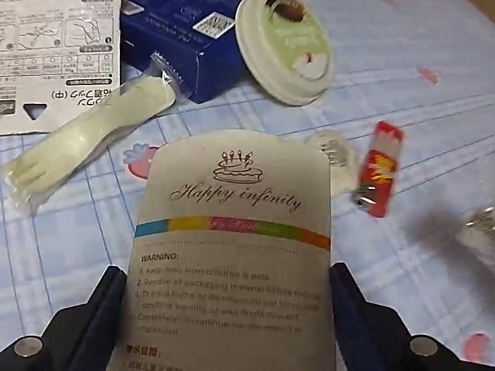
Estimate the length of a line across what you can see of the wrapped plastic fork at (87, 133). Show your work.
Actual size ≈ 2.5 cm
Edges: (75, 117), (102, 153)
Apparent size = √((102 - 75)² + (153 - 117)²) = 45 px
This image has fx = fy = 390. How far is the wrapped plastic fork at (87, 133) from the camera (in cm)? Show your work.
Depth = focal length · actual size / apparent size = 390 · 2.5 / 45 = 21.7 cm
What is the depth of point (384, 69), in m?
0.335
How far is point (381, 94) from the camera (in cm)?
30.9
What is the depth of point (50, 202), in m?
0.195
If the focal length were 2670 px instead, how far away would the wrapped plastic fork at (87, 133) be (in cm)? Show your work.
Depth = focal length · actual size / apparent size = 2670 · 2.5 / 45 = 148.3 cm
